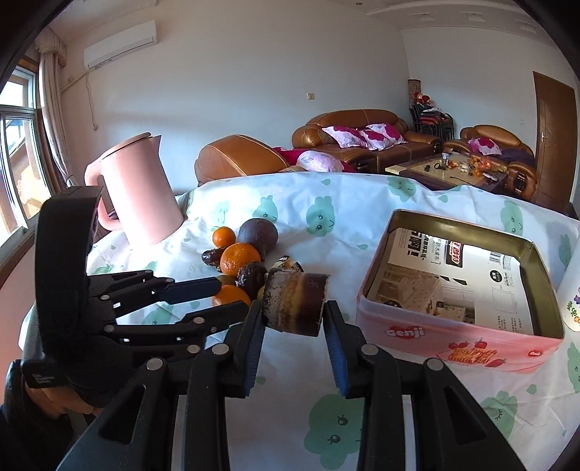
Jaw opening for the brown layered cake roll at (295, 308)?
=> 3.1 centimeters
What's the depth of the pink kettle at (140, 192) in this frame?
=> 34.2 centimeters
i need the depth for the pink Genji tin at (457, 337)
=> 11.5 centimeters
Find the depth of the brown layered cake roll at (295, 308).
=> 10.4 centimeters
